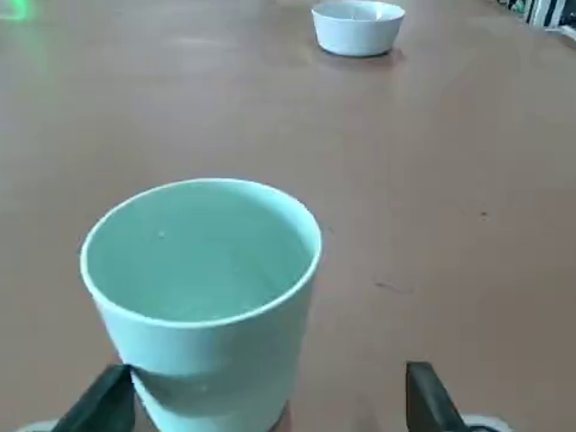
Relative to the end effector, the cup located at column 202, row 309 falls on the left.
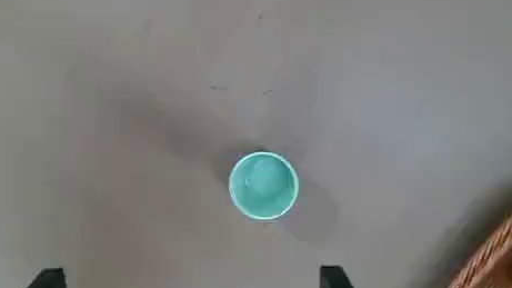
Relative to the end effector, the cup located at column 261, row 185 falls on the right.
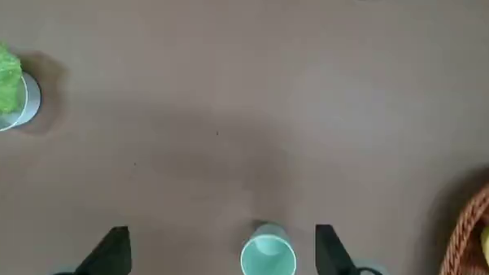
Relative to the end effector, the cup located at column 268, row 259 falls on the right.
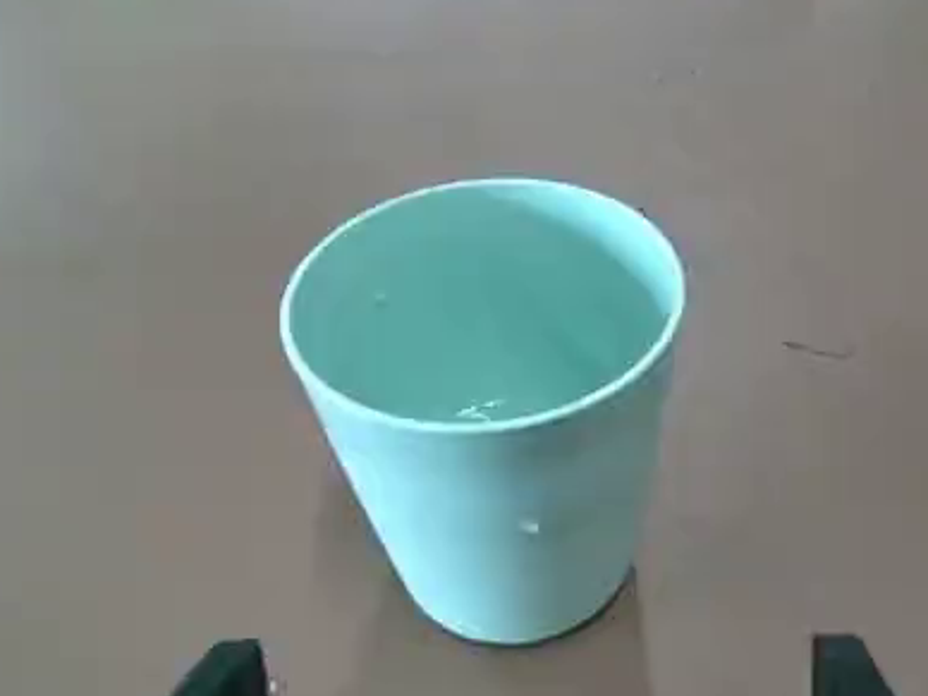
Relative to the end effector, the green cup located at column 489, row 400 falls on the left.
